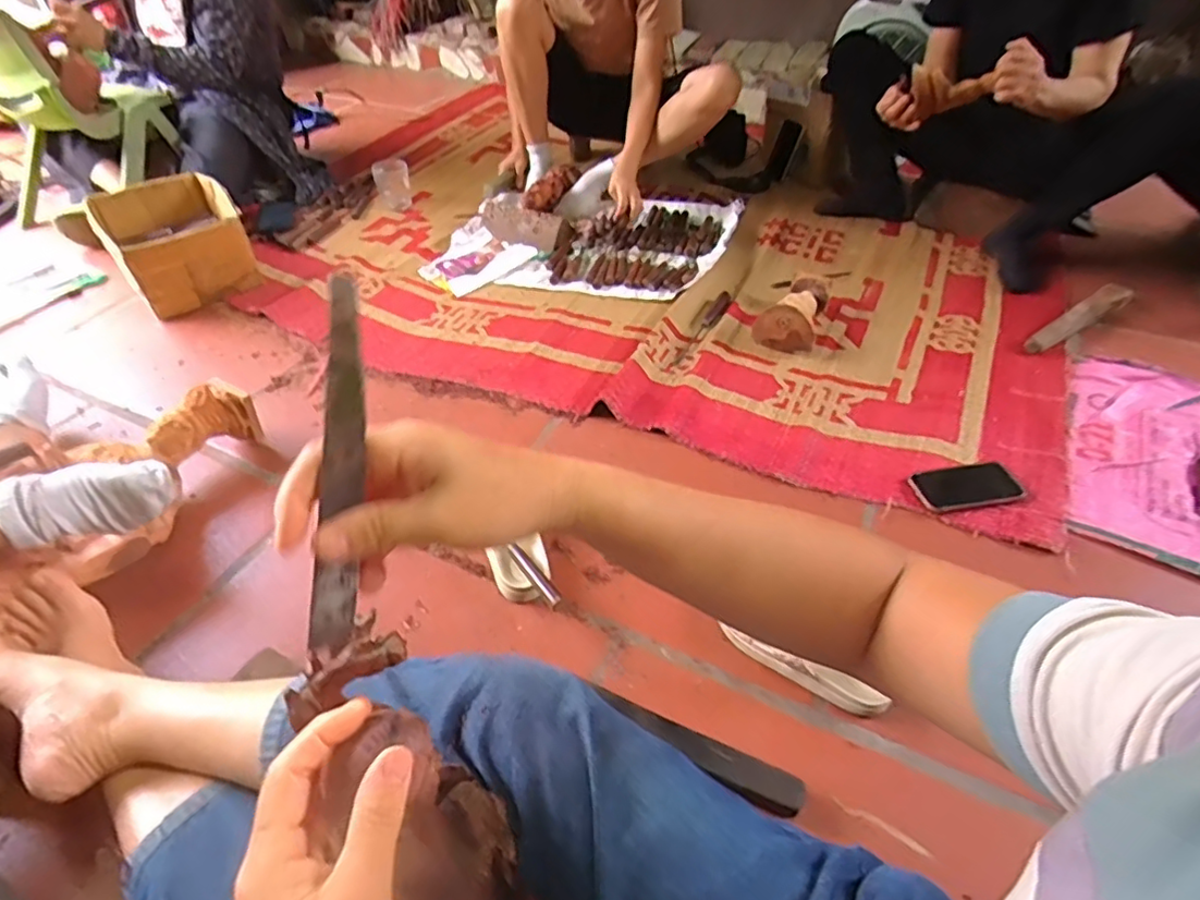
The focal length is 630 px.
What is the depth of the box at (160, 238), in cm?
135.9
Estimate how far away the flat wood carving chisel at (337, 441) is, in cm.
27.6
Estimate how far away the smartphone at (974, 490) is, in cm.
94.4
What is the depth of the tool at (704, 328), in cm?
126.8
